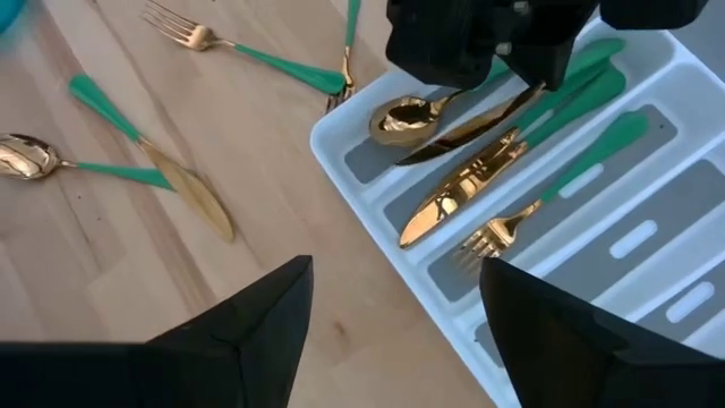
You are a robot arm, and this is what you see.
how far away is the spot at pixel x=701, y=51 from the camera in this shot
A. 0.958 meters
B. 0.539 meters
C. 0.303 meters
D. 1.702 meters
C
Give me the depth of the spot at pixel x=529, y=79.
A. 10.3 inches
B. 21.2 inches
A
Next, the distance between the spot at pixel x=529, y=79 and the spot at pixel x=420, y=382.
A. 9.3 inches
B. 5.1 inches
A
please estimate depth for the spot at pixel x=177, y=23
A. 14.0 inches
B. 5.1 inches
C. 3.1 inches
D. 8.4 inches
A
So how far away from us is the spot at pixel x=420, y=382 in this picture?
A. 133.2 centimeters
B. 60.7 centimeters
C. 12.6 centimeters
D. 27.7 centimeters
D
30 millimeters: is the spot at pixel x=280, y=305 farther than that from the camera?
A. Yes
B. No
A
